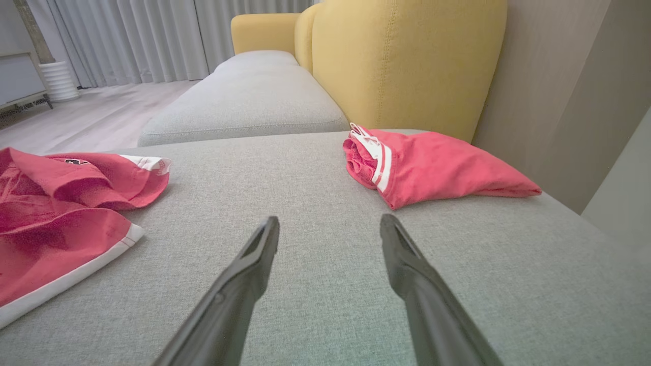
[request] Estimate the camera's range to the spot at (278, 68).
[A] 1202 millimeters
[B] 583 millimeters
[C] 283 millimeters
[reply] A
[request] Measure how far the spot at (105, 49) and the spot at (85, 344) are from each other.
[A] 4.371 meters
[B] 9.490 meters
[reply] A
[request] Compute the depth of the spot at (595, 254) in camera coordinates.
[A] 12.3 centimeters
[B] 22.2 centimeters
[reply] B
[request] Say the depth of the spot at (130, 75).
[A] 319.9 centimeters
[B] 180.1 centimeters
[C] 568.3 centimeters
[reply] A
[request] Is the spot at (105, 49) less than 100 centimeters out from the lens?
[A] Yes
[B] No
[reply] B
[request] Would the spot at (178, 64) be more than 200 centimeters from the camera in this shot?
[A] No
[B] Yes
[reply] B
